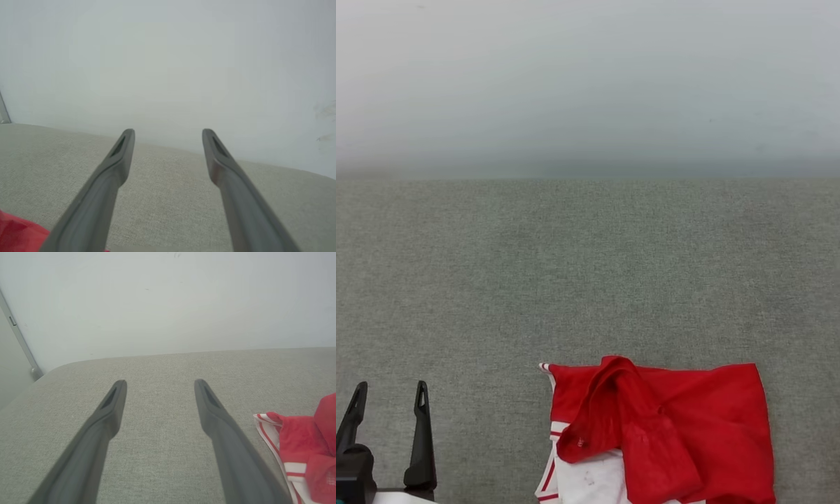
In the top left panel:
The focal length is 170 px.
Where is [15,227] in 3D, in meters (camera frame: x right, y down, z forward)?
(-0.203, 0.136, 0.217)

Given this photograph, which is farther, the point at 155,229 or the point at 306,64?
the point at 306,64

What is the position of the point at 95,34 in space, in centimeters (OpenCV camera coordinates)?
(-25.8, -32.4, 59.9)

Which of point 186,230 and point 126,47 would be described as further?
point 126,47

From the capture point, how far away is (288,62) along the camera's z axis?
0.477 metres

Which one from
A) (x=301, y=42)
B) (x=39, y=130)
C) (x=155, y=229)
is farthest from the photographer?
(x=39, y=130)

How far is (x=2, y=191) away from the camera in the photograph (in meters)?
0.293

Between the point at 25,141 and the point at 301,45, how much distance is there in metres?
0.803

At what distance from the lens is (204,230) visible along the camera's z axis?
250mm

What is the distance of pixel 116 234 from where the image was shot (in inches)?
9.36

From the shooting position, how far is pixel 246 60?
50.4 cm

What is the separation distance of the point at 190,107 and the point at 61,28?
565 mm

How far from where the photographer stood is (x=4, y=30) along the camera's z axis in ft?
2.285

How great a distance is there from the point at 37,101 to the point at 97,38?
1.559 feet

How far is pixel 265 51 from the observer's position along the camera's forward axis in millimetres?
482

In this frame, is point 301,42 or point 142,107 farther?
point 142,107

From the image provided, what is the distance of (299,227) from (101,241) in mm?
329

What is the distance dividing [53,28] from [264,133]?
0.860m

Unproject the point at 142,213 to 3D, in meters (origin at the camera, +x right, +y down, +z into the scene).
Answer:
(-0.040, 0.137, 0.270)

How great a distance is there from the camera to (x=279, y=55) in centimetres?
47.6

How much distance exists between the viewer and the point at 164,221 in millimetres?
260

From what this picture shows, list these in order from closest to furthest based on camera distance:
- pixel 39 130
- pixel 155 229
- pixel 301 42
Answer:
pixel 155 229 → pixel 301 42 → pixel 39 130

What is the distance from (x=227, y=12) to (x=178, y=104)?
306 mm
